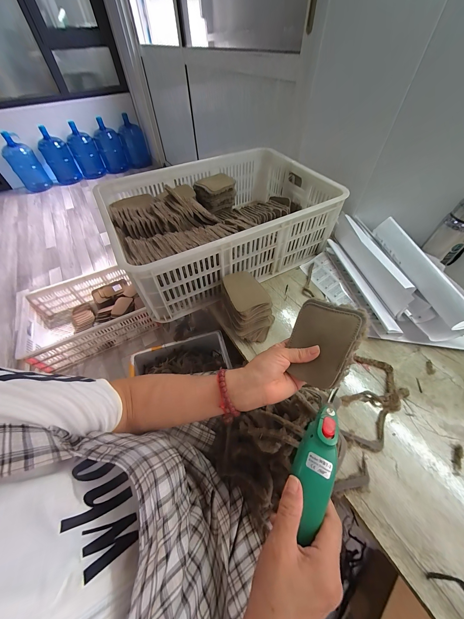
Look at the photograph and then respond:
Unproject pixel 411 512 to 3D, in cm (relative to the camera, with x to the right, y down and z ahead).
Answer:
(28.9, 32.6, 34.6)

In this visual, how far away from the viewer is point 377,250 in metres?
0.635

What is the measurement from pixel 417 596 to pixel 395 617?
483 millimetres

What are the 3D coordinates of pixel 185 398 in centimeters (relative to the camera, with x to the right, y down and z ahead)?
(-6.6, 12.6, 30.6)

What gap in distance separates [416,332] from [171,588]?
63.5 centimetres

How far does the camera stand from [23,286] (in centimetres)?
157.2

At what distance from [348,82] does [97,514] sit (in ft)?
4.762

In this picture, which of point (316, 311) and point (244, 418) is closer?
point (316, 311)

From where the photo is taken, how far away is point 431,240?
1.836 feet

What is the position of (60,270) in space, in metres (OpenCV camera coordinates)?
(-1.409, -0.323, 1.759)

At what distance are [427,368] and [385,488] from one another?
0.911 feet

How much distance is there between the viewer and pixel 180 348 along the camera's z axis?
0.973m

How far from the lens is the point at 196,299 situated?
1.949 feet

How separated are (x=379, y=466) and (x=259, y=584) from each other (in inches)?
12.12

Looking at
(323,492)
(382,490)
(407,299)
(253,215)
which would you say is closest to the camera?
(323,492)

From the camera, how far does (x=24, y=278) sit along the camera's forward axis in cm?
159.4

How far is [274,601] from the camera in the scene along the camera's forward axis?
0.588ft

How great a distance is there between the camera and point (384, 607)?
55.7 centimetres

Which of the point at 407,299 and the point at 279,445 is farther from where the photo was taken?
the point at 407,299

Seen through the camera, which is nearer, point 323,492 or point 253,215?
point 323,492

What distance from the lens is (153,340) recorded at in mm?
1227

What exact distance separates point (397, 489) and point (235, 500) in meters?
0.276

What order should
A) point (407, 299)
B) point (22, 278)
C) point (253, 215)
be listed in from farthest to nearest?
point (22, 278) > point (253, 215) > point (407, 299)
